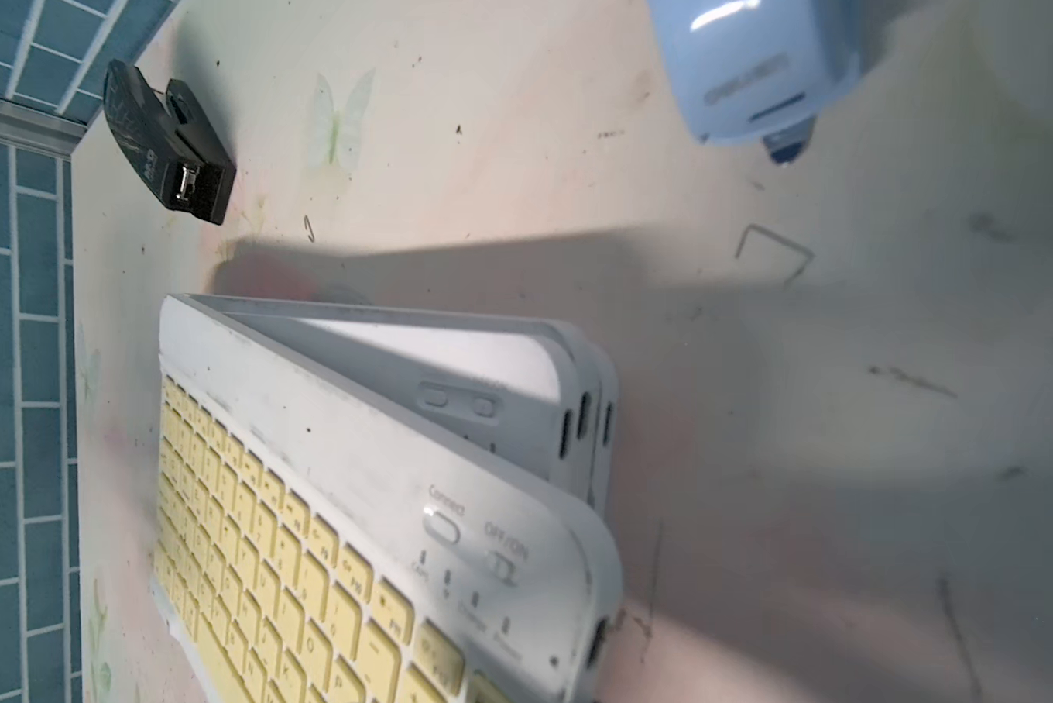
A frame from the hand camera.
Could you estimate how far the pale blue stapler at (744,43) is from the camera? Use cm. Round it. 7 cm
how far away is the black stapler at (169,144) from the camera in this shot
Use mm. 250 mm
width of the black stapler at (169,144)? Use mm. 46 mm
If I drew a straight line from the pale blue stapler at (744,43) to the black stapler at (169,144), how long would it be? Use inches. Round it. 10 in
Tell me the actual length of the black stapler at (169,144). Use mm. 102 mm
